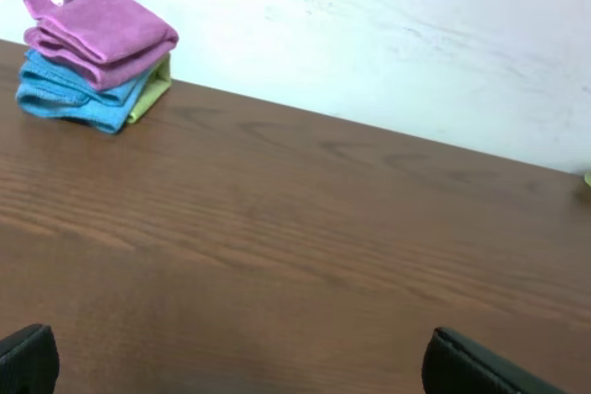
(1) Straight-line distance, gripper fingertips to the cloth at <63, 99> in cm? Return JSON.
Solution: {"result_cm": 40.0}
